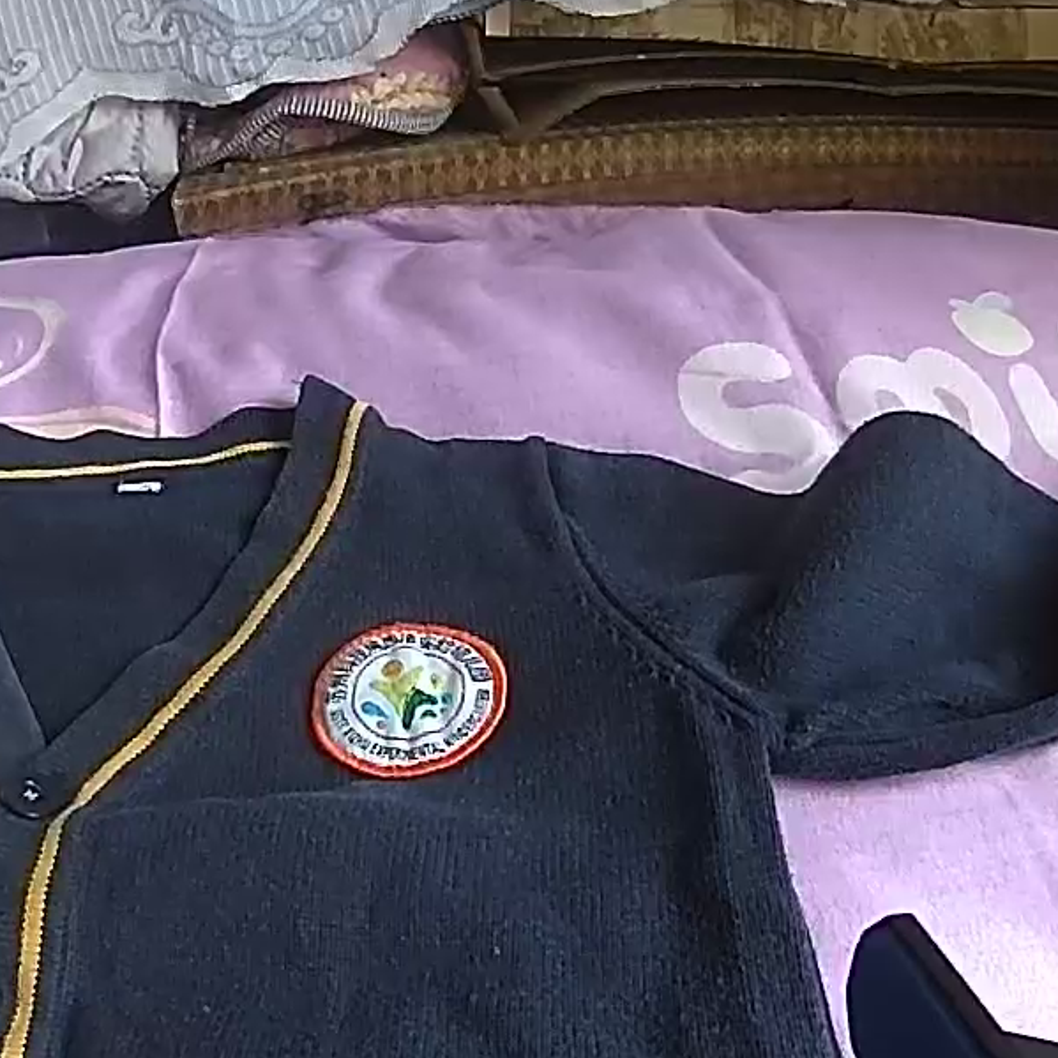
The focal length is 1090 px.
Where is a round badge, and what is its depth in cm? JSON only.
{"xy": [410, 700], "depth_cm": 28.3}
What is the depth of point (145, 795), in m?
0.263
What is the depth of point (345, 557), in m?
0.329
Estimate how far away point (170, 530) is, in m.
0.352
